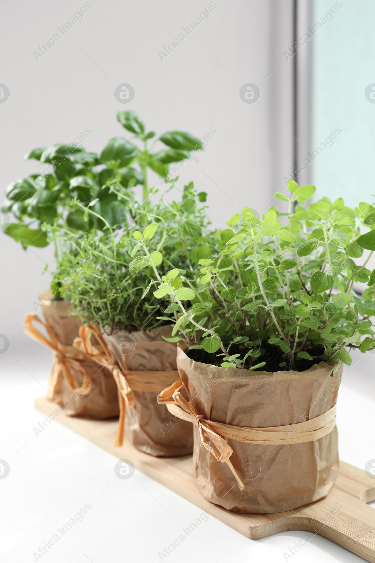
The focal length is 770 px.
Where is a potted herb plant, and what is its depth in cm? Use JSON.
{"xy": [140, 312], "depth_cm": 67.8}
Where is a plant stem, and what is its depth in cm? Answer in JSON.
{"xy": [262, 289], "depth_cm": 55.8}
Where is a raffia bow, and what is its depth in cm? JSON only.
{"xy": [243, 432], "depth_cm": 57.1}
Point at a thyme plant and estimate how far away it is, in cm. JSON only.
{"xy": [114, 256], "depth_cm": 67.8}
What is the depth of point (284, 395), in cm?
56.8
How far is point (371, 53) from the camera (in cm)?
97.9
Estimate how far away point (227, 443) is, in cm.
57.8
